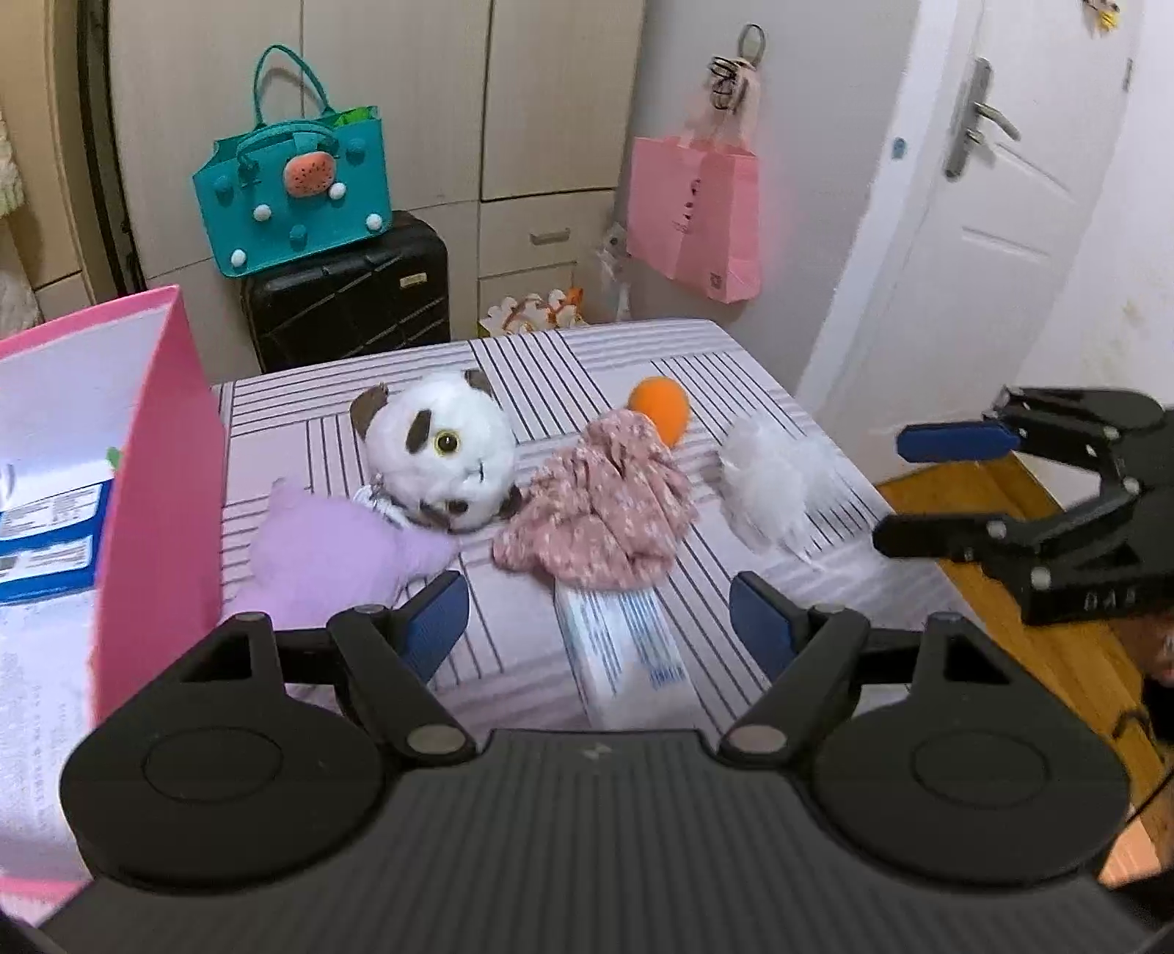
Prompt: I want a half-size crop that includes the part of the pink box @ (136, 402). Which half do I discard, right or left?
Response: Right.

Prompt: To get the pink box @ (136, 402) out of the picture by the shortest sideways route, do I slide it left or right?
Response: Left.

